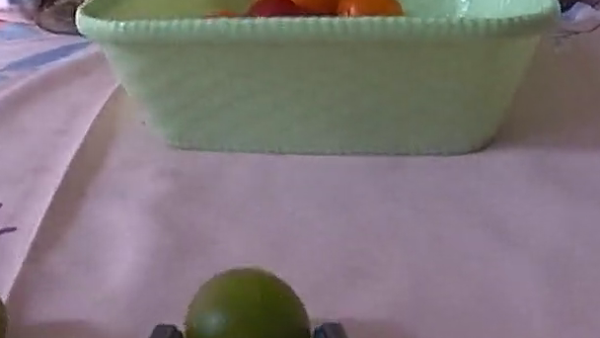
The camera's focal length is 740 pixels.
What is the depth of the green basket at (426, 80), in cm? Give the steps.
Physical size: about 14.7 cm
Edges: (97, 42), (538, 42)
Size in pixels = 538 - 97 = 441 px
Distance from the camera = focal length * physical size / size in pixels = 740 * 14.7 / 441 = 24.7 cm
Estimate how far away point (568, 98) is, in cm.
28.3
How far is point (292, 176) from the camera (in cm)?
25.0
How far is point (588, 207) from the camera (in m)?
0.215
